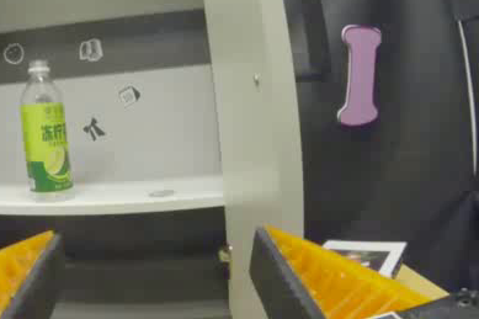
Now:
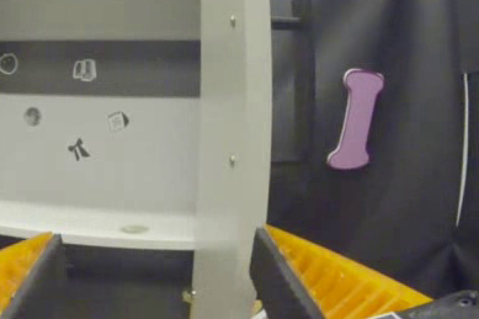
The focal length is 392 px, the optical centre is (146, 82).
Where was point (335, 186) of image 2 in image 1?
[348, 143]
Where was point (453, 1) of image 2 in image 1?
out of view
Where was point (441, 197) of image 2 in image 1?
[453, 146]
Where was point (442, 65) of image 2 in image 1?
[436, 17]
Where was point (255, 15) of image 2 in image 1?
out of view
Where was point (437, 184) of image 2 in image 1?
[448, 133]
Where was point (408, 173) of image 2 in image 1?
[418, 124]
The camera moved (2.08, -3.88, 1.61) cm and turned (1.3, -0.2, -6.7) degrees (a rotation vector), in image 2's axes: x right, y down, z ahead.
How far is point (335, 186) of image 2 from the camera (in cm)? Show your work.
Match in image 1: (348, 143)
Lens distortion: too large to triangulate
Depth by eye ≈ 90.0 cm
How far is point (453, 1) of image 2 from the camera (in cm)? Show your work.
Match in image 1: out of view, so can't triangulate
Depth by eye ≈ 84.2 cm
